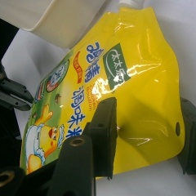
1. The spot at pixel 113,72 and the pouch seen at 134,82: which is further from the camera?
the spot at pixel 113,72
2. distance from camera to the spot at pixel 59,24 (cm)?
19.8 cm
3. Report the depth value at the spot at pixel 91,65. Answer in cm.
16.5 cm
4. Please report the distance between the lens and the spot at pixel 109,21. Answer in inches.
6.7 in
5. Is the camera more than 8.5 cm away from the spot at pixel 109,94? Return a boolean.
true
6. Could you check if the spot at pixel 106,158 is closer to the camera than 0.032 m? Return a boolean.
false
